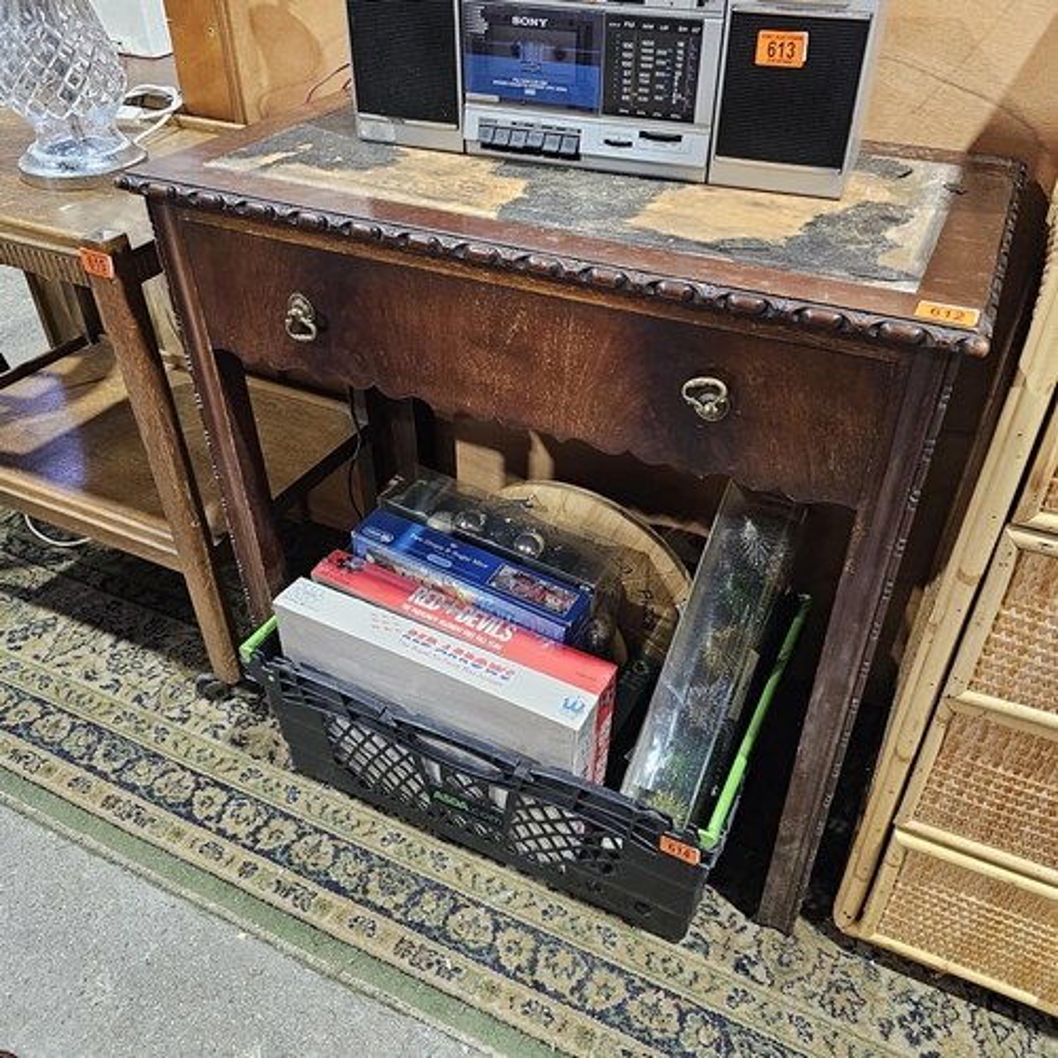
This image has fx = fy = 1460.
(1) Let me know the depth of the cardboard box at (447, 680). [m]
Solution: About 1.41 metres.
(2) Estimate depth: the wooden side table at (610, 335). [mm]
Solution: Close to 1189 millimetres.
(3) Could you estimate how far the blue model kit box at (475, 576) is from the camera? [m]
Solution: About 1.49 metres.
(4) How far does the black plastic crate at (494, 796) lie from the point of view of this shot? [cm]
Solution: Roughly 147 centimetres from the viewpoint.
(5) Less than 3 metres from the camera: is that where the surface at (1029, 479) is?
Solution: yes
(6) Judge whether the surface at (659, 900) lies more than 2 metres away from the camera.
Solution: no
